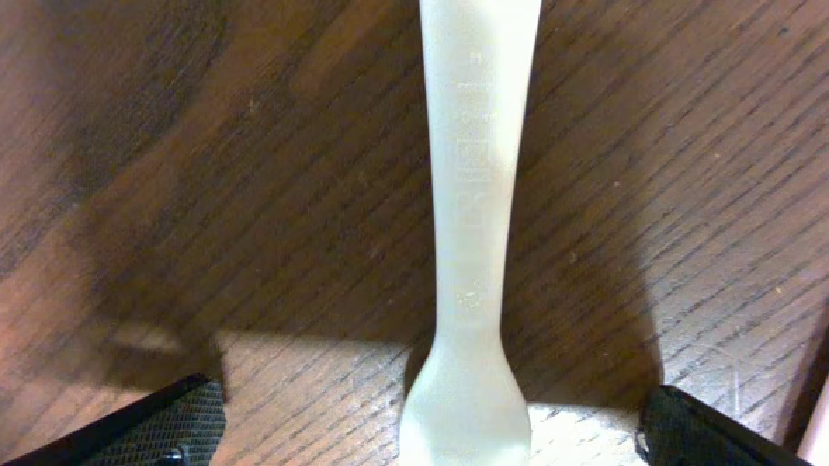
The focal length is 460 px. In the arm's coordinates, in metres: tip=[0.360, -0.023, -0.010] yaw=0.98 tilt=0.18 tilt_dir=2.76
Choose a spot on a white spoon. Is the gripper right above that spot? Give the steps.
White spoon: at (467, 425)
Where the gripper would land: (429, 417)
Offset right in the picture ≈ 0.008 m
Offset up in the picture ≈ 0.004 m
Picture right, in the arm's axes = (cos(yaw), sin(yaw)) = (cos(0.98), sin(0.98)) = (0.557, 0.830)
Picture up, in the arm's axes = (-sin(yaw), cos(yaw)) = (-0.830, 0.557)
Move = offset right × picture right + offset up × picture up = 0.008 × (0.557, 0.830) + 0.004 × (-0.830, 0.557) = (0.001, 0.009) m
Goal = tip + move = (0.360, -0.023) + (0.001, 0.009) = (0.361, -0.014) m
Length of the move = √(0.001² + 0.009²) = 0.009 m
Lined up (within 0.02 m)? 0.009 < 0.02, so yes
